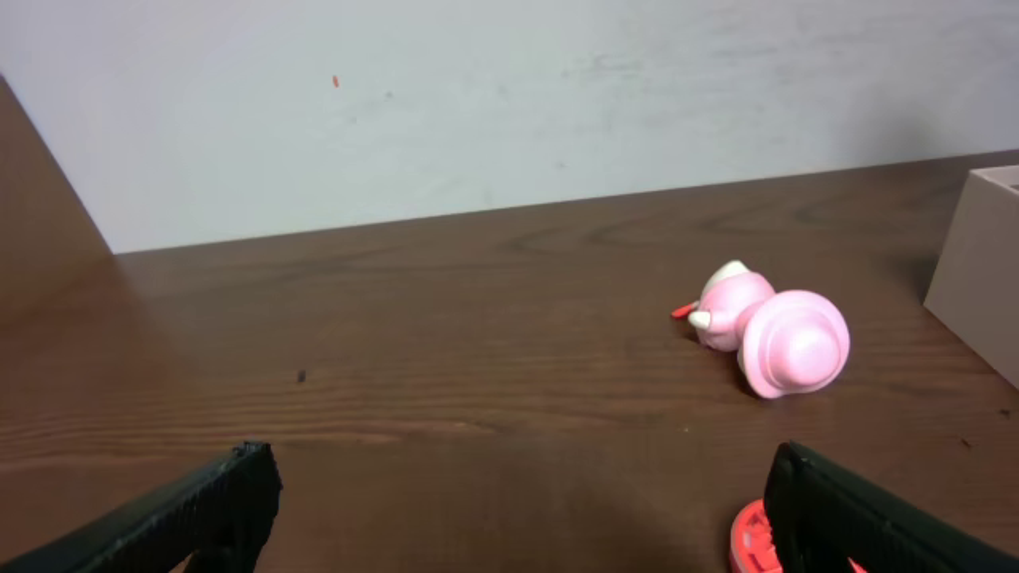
Input: the pink toy @ x=787, y=333 how wide
Round it.
Output: 2 inches.
Input: How long is the pink toy @ x=787, y=333, measured along its longest visible side? Round it.
Output: 4 inches.
Input: Guess how far the box @ x=975, y=285 is from the lens. Round it.
Output: 12 inches.
Input: Say how far the box @ x=975, y=285 is from the pink toy @ x=787, y=333. Round it.
Output: 5 inches.
